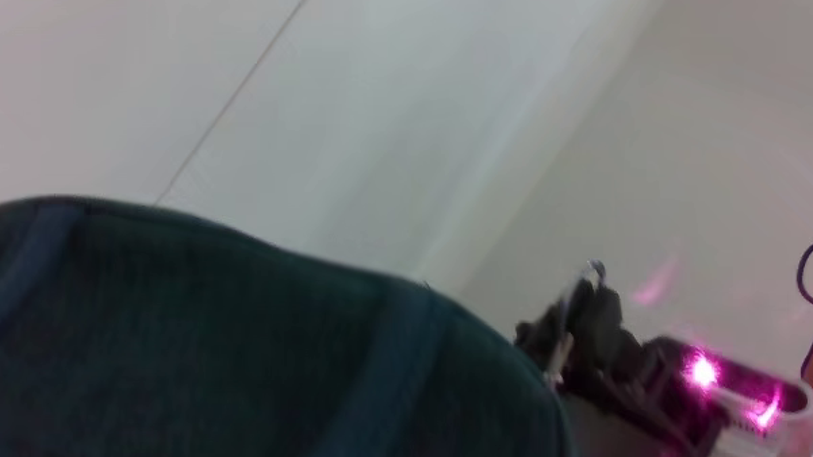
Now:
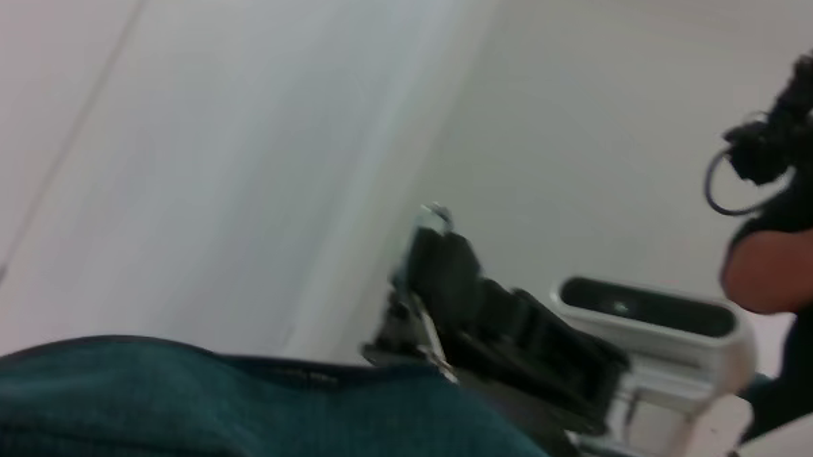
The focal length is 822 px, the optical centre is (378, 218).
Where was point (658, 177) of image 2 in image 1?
[750, 260]
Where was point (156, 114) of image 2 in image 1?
[284, 117]
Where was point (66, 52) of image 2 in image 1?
[223, 51]
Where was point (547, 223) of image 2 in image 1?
[630, 287]
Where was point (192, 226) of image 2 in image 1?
[296, 225]
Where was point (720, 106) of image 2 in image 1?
out of view
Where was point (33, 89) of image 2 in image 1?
[190, 79]
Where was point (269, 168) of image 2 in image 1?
[372, 185]
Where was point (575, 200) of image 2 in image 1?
[662, 269]
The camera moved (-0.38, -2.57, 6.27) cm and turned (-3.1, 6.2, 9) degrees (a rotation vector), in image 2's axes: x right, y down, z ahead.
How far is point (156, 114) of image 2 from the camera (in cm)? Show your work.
Same point in image 1: (284, 117)
Lens distortion: small
Corrected for the turn = (284, 117) rotated by (3.1, -6.2, -9) degrees = (173, 93)
Disparity in y = 93 − 114 = -21 px
Pixels from centre = 93 − 218 = -125 px
Depth = (focal length × move down − pixels from centre × move ahead) / disparity = (822 × (-2.57) − (-125) × 6.27) / (-21) = (-2112.54 − (-783.75)) / (-21) = -1328.79 / (-21) = 63.3 cm
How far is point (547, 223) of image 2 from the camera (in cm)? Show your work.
Same point in image 1: (630, 287)
Lens distortion: small
Corrected for the turn = (630, 287) rotated by (3.1, -6.2, -9) degrees = (539, 209)
Disparity in y = 209 − 223 = -14 px
Pixels from centre = 209 − 218 = -9 px
Depth = (focal length × move down − pixels from centre × move ahead) / disparity = (822 × (-2.57) − (-9) × 6.27) / (-14) = (-2112.54 − (-56.43)) / (-14) = -2056.11 / (-14) = 146.9 cm
